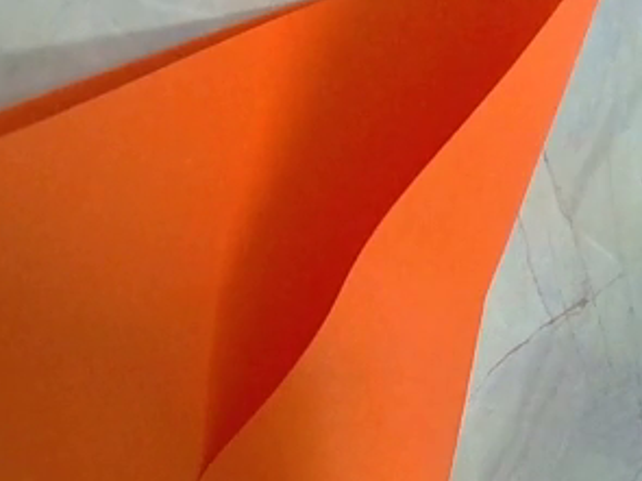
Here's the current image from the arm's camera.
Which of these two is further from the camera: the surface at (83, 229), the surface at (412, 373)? The surface at (412, 373)
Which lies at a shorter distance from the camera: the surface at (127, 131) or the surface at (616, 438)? The surface at (127, 131)
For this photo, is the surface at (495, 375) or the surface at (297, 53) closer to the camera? The surface at (297, 53)
